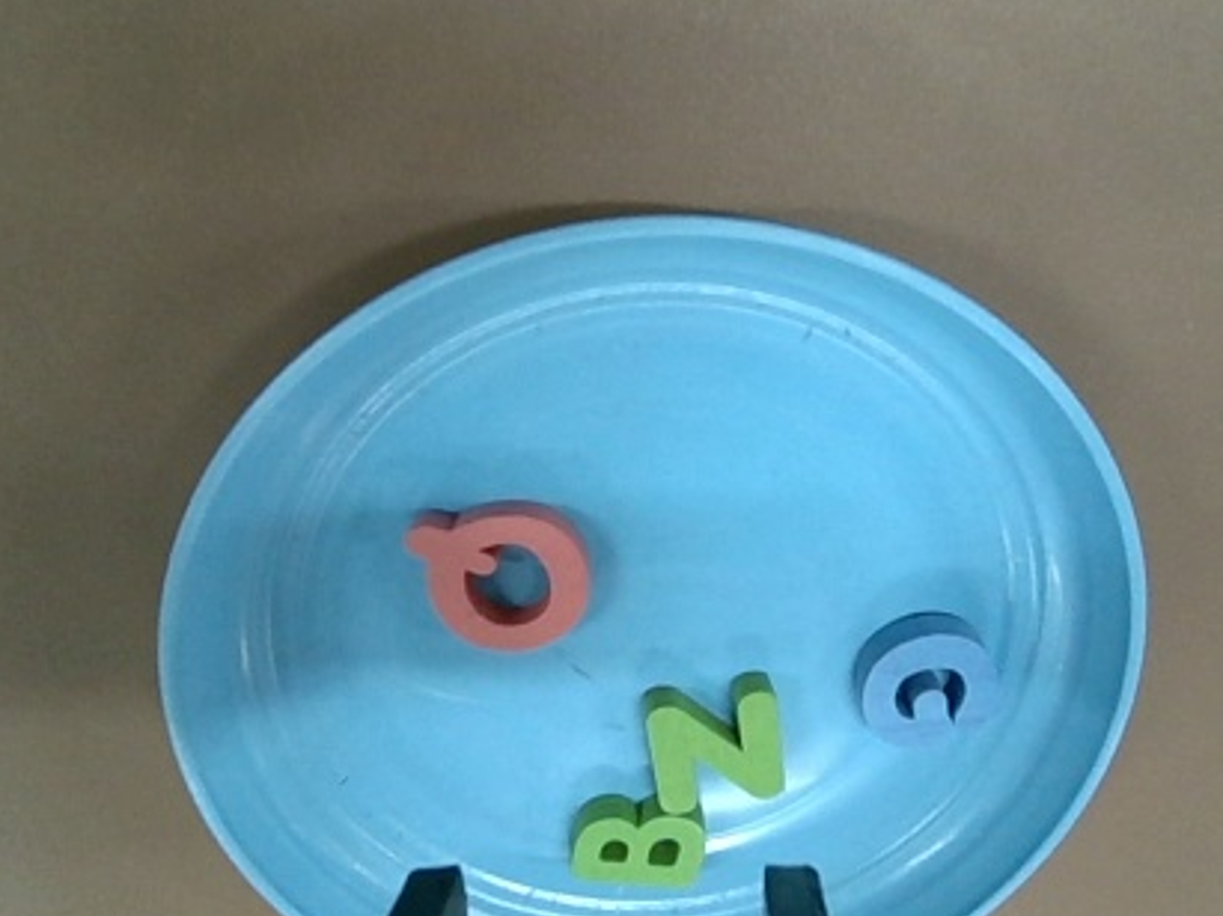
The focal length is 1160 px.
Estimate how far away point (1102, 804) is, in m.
0.29
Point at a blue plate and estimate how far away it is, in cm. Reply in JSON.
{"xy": [795, 447], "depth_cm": 23.5}
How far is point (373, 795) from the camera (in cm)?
25.9
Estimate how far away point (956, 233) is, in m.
0.22
